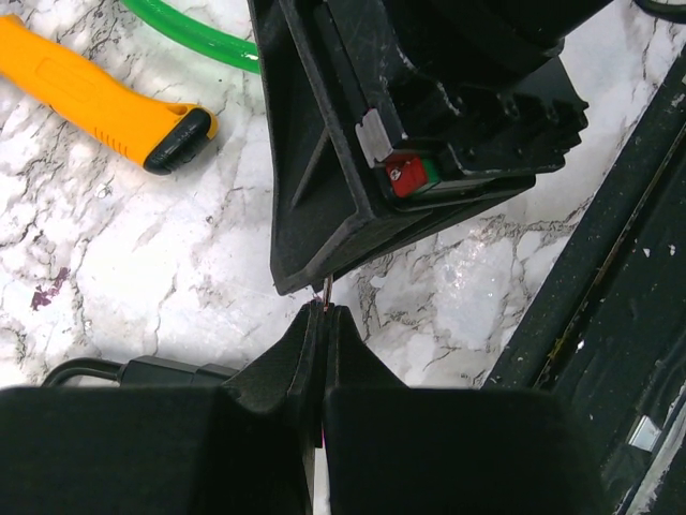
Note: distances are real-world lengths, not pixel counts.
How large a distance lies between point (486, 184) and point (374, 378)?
0.053 m

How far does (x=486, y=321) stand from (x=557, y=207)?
0.071 metres

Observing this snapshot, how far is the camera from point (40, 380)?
203 millimetres

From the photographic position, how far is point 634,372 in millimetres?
216

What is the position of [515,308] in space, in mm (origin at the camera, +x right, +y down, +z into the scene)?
(86, 23, 215)

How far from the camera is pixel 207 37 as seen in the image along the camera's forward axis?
18.5 cm

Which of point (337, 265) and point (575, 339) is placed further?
point (575, 339)

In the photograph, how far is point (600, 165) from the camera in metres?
0.222

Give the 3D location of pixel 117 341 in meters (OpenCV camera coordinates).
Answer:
(-0.113, 0.039, 0.206)

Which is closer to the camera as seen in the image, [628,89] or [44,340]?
[44,340]

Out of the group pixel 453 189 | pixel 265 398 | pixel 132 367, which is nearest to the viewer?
pixel 265 398

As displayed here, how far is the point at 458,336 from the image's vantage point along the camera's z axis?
0.213m

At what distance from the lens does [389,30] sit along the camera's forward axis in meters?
0.070

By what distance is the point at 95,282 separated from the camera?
20.7cm

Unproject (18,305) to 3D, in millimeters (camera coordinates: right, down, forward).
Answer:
(-162, 21, 205)

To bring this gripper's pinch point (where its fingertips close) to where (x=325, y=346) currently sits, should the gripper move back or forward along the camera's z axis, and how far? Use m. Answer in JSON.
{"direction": "back", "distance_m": 0.047}

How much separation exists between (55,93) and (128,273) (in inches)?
3.52

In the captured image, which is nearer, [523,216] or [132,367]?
[132,367]

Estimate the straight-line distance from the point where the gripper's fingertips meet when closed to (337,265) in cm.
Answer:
2.5

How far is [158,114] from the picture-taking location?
192 mm

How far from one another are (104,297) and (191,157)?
0.082m

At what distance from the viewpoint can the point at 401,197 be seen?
0.086 metres

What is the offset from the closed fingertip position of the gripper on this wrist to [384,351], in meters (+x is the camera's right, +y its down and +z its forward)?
(0.026, 0.026, 0.062)

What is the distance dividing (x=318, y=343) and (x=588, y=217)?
18.4 centimetres

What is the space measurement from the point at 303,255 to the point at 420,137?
0.228 ft

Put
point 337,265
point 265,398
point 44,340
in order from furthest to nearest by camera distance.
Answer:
point 44,340 → point 337,265 → point 265,398

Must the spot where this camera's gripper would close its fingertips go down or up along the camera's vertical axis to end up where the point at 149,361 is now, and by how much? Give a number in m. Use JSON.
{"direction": "down", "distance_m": 0.026}
